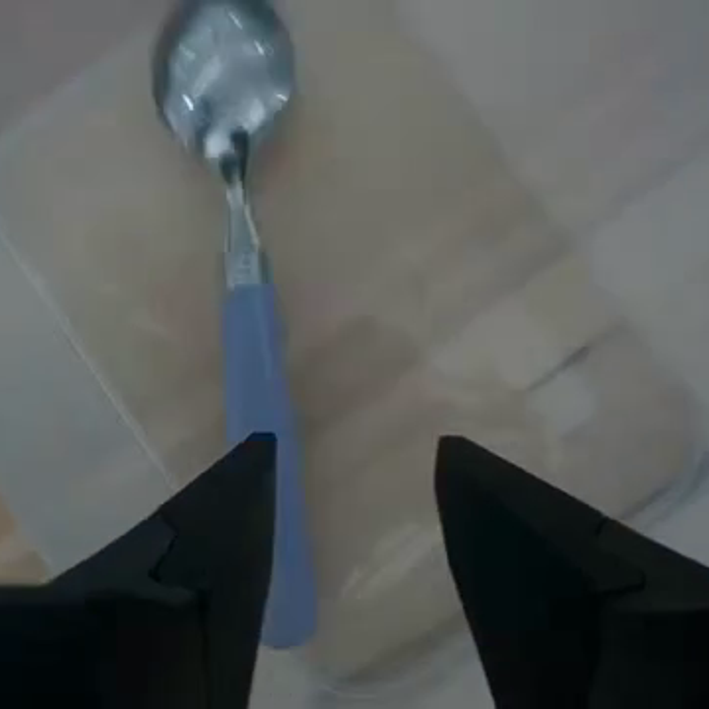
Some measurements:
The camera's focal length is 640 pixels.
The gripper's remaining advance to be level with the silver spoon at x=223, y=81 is 6.9 cm.
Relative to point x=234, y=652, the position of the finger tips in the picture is higher.
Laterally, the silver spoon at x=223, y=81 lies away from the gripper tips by 3.1 cm to the left.
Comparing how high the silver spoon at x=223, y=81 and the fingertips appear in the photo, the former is higher.
